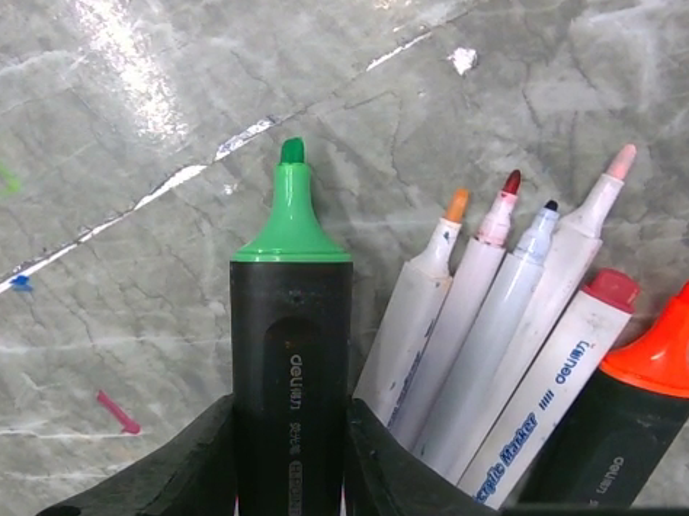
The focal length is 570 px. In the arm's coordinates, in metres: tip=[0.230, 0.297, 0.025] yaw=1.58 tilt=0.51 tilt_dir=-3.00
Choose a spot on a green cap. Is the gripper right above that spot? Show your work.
Green cap: pixel (291, 237)
Spot straight below the gripper: (289, 410)
Gap right in the picture ≈ 0.002 m
Gap up in the picture ≈ 0.048 m
Picture right, in the arm's axes = (cos(yaw), sin(yaw)) = (cos(1.58), sin(1.58)) = (-0.009, 1.000)
Picture up, in the arm's axes = (-sin(yaw), cos(yaw)) = (-1.000, -0.009)
Move = gap right · picture right + gap up · picture up = 0.002 · (-0.009, 1.000) + 0.048 · (-1.000, -0.009) = (-0.048, 0.002) m
New position = tip + move = (0.230, 0.297) + (-0.048, 0.002) = (0.182, 0.299) m
Distance to move = √((-0.048)² + 0.002²) = 0.048 m
Lined up (within 0.02 m)? 0.048 ≥ 0.02, so no
